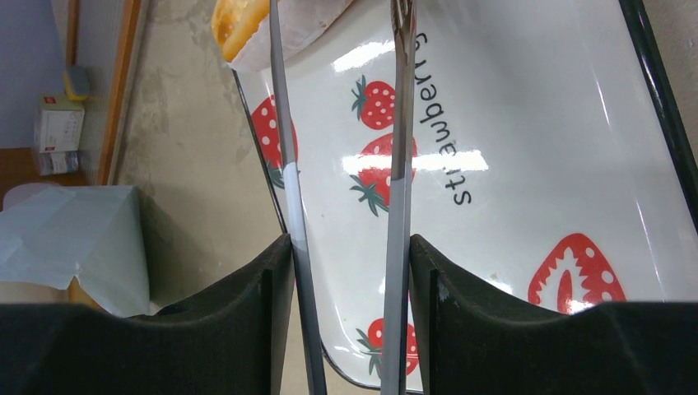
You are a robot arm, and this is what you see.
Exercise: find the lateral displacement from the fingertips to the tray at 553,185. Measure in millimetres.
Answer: My estimate is 104 millimetres to the right.
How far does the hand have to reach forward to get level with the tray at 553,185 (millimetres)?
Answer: 40 millimetres ahead.
